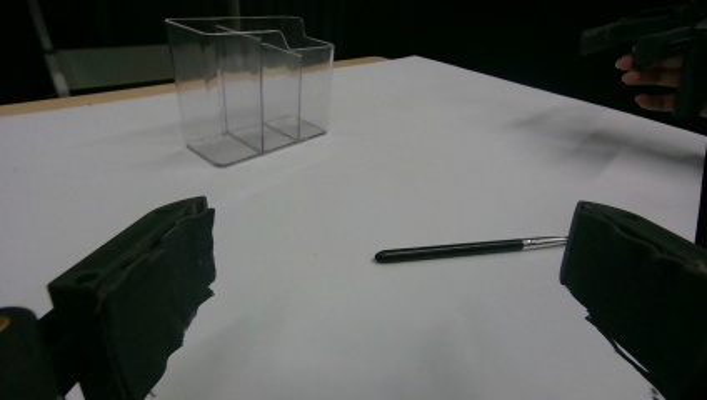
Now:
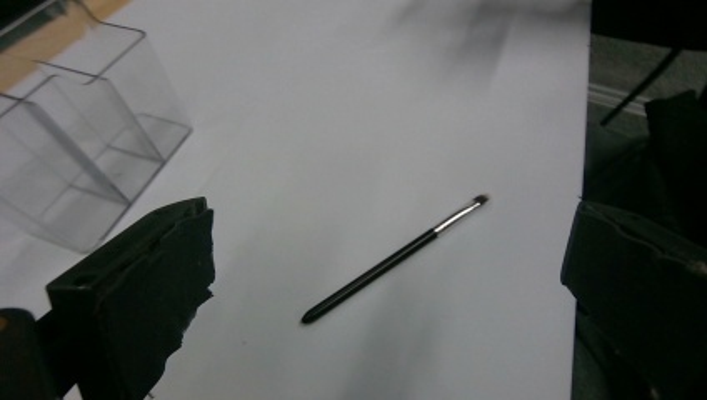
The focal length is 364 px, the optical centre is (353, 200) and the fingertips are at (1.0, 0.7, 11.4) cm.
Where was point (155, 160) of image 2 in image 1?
[292, 138]
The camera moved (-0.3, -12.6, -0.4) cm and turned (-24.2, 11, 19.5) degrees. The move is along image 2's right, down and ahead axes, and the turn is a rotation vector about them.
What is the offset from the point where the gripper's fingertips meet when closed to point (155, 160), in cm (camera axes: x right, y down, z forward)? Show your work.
Same point in image 1: (292, 138)
Lens distortion: small
With the camera's turn undone = (292, 138) rotated by (24.2, -11, -19.5) degrees = (147, -5)
Parallax in y = -5 - 160 = -165 px
Pixels from centre = -5 - 200 = -205 px
Depth = (focal length × move down - pixels from centre × move ahead) / parallax = (364 × (-12.6) - (-205) × (-0.4)) / (-165) = (-4586.4 - 82) / (-165) = -4668.4 / (-165) = 28.3 cm
Right of the camera = (x - centre x) × depth / focal length = (155 - 353) × 28.3 / 364 = -15.4 cm
Down from the camera = (y - centre y) × depth / focal length = (160 - 200) × 28.3 / 364 = -3.1 cm
Offset = (right, down, depth) - fingertips = (-15.4, -3.1, 28.3) - (1.0, 0.7, 11.4) = (-16.4, -3.8, 16.9) cm
If I closed now, would that point be between the fingertips? no
